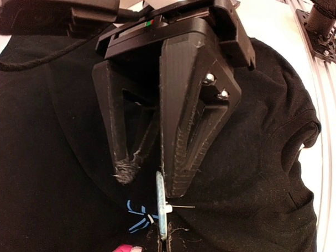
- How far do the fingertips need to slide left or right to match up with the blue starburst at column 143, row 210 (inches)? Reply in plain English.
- Compared with the fingertips, the blue starburst at column 143, row 210 sits off to the side by 0.7 in left.
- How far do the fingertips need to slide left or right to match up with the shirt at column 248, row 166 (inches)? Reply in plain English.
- Compared with the fingertips, the shirt at column 248, row 166 sits off to the side by 3.7 in right.
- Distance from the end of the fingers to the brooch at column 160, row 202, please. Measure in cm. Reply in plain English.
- From the end effector fingertips to the brooch at column 160, row 202 it is 2.1 cm.
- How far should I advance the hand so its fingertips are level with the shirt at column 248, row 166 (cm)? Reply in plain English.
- Moving straight along its axis, the tool tip reaches the level of the shirt at column 248, row 166 after 9.6 cm.
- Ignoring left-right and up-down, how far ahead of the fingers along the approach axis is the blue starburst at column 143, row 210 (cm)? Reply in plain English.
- The approach depth from the fingertips to the blue starburst at column 143, row 210 is about 7.1 cm.
